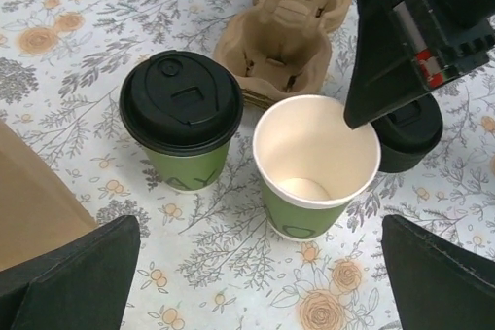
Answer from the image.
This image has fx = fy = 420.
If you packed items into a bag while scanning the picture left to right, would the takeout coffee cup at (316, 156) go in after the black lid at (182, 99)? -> Yes.
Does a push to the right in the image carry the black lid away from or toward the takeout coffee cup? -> Toward.
